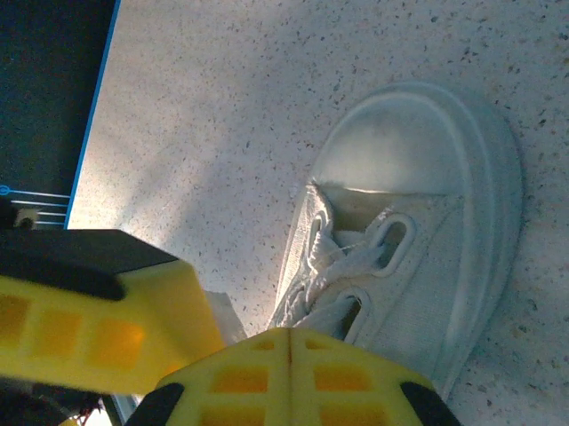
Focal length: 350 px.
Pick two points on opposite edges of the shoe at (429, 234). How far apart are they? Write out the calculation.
Physical size ≈ 9.0 cm
Edge pixels: (307, 184), (509, 267)
Size in the image = √((509 − 307)² + (267 − 184)²) = 218 px
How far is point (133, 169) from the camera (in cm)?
42.0
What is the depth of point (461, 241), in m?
0.119
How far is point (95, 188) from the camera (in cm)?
50.9
